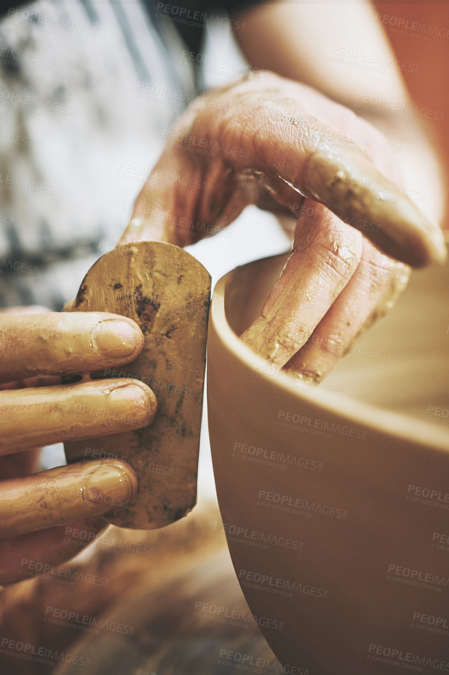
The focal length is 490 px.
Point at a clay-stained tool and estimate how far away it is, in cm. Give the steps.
Location: (162, 367)
Opposite edges: (152, 241), (155, 527)
Span in the image = sqrt((155 - 152)**2 + (527 - 241)**2) = 286 px
True span ~ 10.0 cm
Distance from the camera = focal length * true span / span in the image = 490 * 10.0 / 286 = 17.1 cm
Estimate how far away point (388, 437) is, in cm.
9.9
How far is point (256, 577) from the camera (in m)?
0.143
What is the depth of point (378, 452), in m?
0.102
